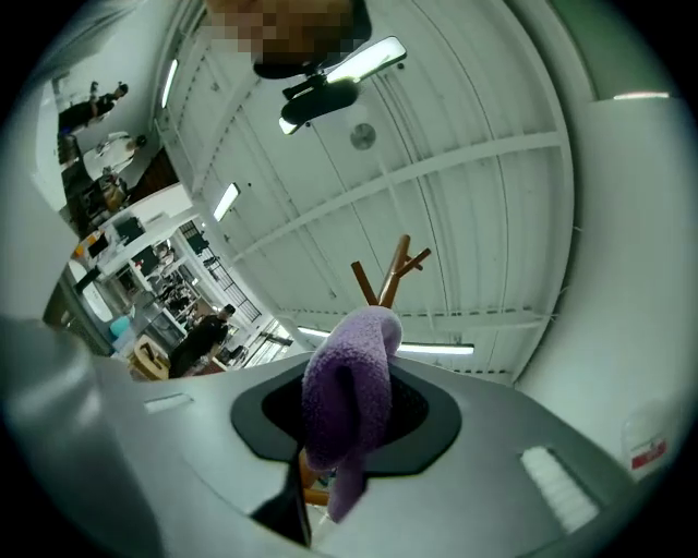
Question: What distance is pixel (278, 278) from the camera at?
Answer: It's roughly 3.35 metres from the lens.

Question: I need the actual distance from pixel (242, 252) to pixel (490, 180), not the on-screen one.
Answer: roughly 3.98 metres

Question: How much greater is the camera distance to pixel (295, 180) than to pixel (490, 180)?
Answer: By about 0.77 metres.

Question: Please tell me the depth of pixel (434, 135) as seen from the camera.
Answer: That's 1.00 metres.

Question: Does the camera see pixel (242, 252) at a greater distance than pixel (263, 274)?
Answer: no

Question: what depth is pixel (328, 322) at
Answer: About 3.24 metres.

